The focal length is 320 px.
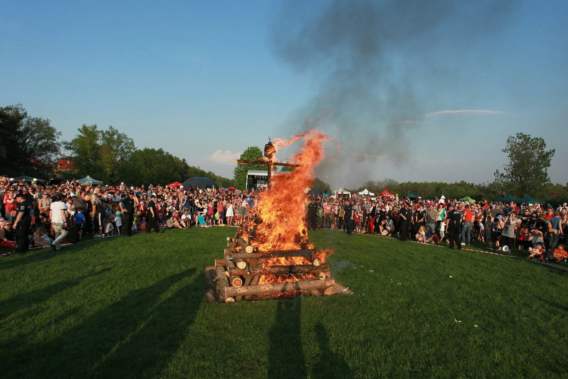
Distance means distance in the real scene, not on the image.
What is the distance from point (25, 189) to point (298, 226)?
12647 mm

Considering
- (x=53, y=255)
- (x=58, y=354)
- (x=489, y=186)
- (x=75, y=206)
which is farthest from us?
(x=489, y=186)

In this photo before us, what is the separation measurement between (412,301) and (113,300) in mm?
6058

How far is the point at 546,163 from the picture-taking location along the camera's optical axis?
34.9m

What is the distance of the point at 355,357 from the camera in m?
4.53

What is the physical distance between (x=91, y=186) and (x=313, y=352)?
17.1 metres

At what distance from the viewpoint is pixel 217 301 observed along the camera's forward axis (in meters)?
6.57

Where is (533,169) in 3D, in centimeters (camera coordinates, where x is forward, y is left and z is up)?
(3519, -2709, 220)

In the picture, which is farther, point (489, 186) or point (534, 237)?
point (489, 186)

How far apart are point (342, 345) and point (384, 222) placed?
15.0 meters

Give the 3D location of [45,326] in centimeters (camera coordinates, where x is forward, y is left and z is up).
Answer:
(516, 380, -218)

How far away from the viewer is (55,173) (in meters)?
60.1

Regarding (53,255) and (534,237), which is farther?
(534,237)

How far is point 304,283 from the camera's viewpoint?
276 inches

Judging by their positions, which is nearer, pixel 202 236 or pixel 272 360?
pixel 272 360

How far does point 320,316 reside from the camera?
5.88 m

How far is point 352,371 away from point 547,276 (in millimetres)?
8635

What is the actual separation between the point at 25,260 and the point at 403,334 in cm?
1007

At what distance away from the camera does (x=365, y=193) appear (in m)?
38.3

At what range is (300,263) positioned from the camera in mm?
7848

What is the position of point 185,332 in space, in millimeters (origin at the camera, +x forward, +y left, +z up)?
(5160, 1576, -2272)

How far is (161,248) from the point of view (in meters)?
11.6

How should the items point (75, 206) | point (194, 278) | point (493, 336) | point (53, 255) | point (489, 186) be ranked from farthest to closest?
point (489, 186), point (75, 206), point (53, 255), point (194, 278), point (493, 336)
